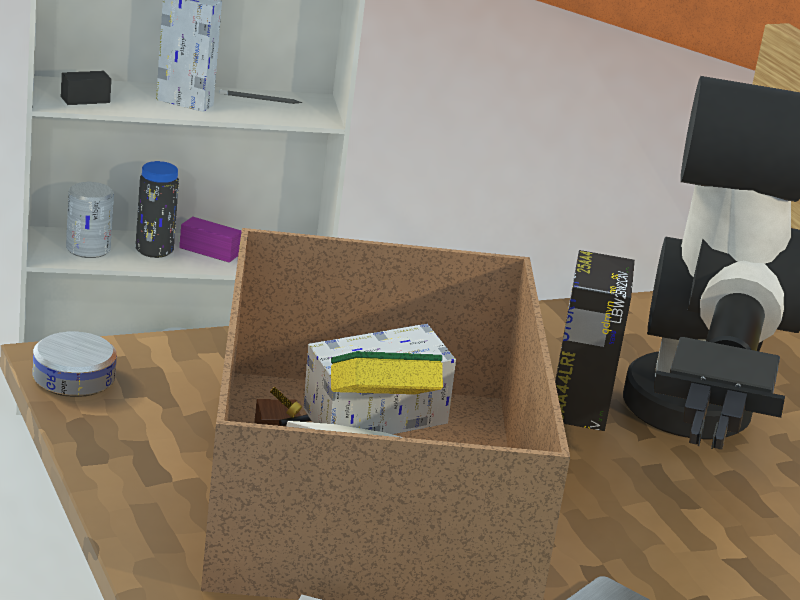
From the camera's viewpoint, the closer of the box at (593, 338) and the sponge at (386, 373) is the sponge.
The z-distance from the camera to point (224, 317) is 3.29 meters.
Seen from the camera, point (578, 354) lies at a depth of 1.92 meters.
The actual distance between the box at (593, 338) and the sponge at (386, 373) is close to 0.33 meters.
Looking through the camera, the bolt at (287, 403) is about 1.80 meters away.
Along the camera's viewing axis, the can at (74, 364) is 1.87 meters out.
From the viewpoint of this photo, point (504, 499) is 1.57 meters away.
